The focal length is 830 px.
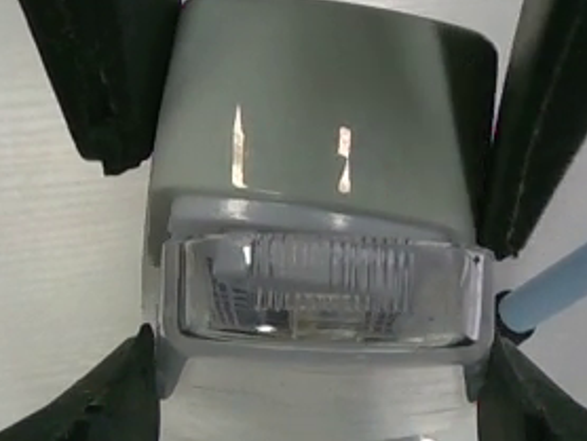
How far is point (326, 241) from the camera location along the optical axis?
3.63 inches

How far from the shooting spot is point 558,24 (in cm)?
7.3

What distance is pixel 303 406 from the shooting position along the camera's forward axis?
0.413ft

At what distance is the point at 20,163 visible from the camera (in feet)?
0.980

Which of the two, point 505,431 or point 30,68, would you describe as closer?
point 505,431

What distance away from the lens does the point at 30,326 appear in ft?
0.945

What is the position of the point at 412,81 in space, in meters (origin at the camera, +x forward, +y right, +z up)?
(0.095, 0.014, 0.016)

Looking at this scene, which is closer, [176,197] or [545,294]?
[176,197]

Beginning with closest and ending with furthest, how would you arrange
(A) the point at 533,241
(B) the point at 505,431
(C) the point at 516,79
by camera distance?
(C) the point at 516,79 → (B) the point at 505,431 → (A) the point at 533,241

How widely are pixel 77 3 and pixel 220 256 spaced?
3.0 centimetres

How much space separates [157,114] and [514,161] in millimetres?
44

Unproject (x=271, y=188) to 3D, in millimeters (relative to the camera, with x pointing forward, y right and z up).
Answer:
(92, -2, 3)

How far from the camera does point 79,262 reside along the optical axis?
292 mm

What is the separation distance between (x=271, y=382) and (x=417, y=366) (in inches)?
0.98

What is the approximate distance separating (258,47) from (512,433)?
0.060 metres

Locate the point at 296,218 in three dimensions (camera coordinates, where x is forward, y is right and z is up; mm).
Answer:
(92, 0, 0)

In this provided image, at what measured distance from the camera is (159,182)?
3.73 inches

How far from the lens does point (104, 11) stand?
3.27 inches

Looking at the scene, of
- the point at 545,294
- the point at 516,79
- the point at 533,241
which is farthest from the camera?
the point at 533,241

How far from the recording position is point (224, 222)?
0.093 metres

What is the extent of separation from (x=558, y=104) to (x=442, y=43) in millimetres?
21

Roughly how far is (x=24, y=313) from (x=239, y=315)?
213mm

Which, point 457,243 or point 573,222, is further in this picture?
point 573,222
